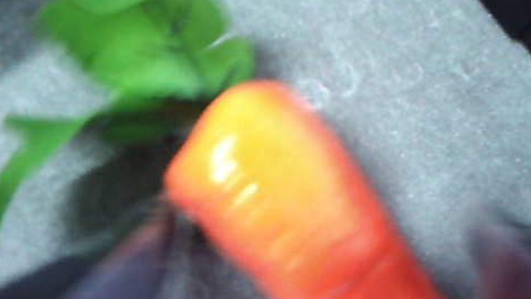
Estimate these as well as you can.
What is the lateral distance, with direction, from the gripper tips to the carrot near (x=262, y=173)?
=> left 0.014 metres
